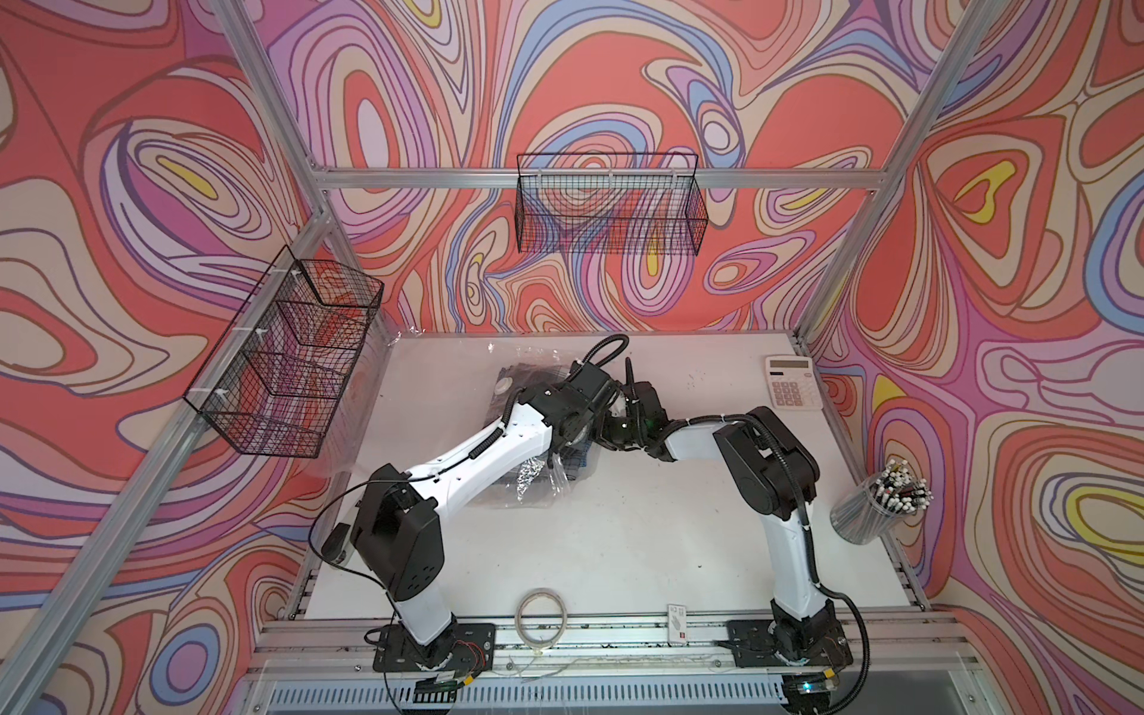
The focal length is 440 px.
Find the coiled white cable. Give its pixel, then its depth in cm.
(537, 644), 74.0 cm
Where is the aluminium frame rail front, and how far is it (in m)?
(672, 665), 0.731 m
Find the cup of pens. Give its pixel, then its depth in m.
(884, 498), 0.742 m
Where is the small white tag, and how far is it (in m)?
(675, 615), 0.769 m
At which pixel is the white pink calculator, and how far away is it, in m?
(792, 379), 1.092 m
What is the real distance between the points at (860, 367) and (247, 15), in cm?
135.3
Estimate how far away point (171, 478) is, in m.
0.565
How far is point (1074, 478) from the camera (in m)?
0.586
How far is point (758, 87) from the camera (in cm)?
81.4
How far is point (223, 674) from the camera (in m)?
0.680
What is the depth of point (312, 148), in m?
0.869
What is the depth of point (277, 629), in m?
0.791
